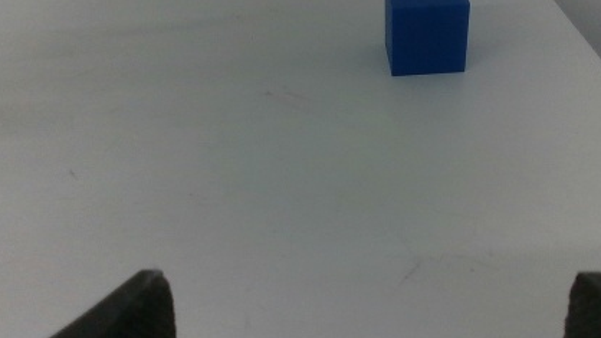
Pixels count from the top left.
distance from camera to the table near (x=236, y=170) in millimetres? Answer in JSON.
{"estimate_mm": 376}
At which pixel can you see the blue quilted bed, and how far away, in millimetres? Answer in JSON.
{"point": null, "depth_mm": null}
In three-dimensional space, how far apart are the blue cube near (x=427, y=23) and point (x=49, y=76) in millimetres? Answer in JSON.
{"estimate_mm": 276}
